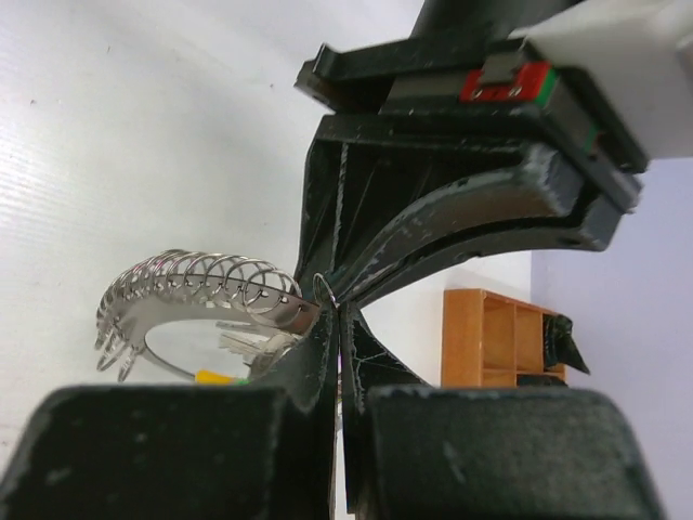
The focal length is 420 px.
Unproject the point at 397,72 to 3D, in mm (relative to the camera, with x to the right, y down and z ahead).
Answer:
(15, -53, 118)

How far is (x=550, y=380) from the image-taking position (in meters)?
0.530

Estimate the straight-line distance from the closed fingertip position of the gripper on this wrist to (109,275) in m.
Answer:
0.169

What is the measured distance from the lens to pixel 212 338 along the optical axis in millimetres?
288

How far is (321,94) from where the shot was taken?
0.149 m

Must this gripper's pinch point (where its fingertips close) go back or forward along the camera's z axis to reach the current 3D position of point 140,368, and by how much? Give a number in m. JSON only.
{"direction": "forward", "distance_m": 0.104}

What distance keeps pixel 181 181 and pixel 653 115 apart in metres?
0.261

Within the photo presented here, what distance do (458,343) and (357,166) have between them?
359 mm

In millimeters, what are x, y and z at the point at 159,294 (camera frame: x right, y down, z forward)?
(-74, 13, 167)

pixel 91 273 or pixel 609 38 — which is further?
pixel 91 273

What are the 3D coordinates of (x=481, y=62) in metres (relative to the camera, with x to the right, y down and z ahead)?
(0.031, -0.046, 0.097)

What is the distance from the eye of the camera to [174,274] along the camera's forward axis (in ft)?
0.519

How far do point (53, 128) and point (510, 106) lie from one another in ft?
0.816

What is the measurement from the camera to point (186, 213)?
0.929 feet

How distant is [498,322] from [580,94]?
0.469 meters

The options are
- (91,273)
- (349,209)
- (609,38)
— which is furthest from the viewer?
(91,273)

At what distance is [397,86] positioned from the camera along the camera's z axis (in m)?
0.121

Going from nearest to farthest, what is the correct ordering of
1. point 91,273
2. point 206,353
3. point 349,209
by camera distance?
point 349,209
point 91,273
point 206,353

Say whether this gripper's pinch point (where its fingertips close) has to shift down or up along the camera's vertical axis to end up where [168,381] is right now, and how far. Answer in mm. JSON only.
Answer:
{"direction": "down", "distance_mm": 59}

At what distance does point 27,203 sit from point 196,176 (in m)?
0.099

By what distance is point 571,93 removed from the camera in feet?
0.301

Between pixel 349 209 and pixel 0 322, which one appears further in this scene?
pixel 0 322

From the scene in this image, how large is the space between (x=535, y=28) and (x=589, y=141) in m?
0.029

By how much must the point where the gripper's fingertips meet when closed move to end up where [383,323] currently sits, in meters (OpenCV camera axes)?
(0.039, 0.044, 0.266)

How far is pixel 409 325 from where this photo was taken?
0.442 meters

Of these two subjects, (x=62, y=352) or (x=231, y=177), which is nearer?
(x=62, y=352)

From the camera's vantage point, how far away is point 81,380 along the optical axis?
0.763 feet
